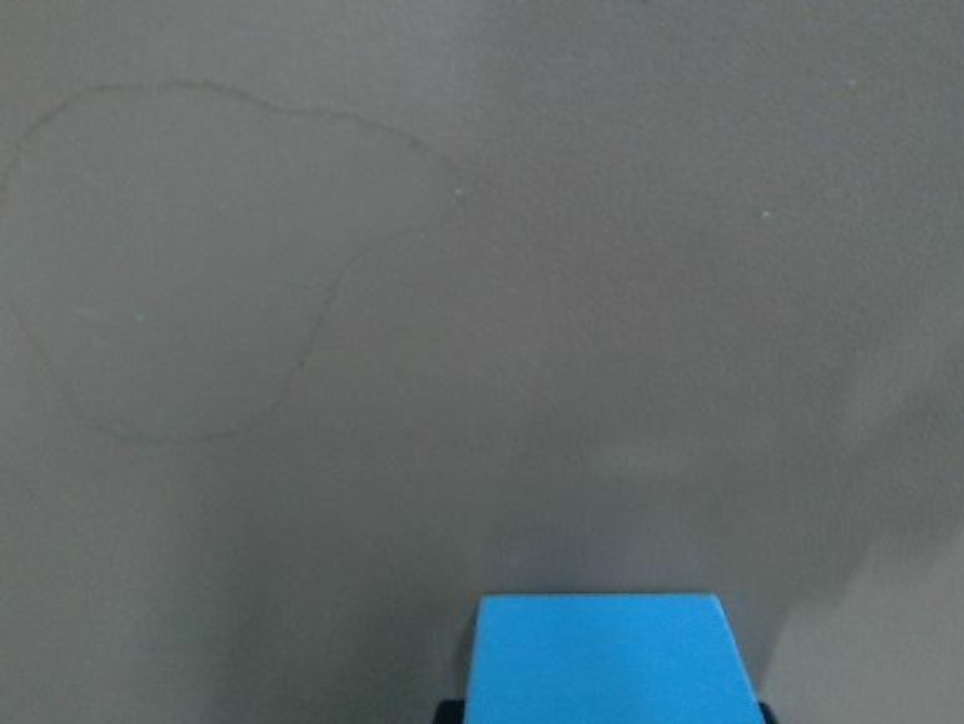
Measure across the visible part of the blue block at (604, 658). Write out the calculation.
Physical size ~ 4.8 cm
Edges: (473, 658), (739, 658)
Apparent size = 739 - 473 = 266 px
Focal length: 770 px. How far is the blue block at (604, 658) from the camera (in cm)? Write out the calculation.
Distance = focal length * physical size / apparent size = 770 * 4.8 / 266 = 13.9 cm
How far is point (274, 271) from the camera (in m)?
0.146
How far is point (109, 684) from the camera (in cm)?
17.0
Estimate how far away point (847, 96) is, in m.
0.137
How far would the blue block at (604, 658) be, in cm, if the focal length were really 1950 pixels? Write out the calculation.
Distance = focal length * physical size / apparent size = 1950 * 4.8 / 266 = 35.2 cm
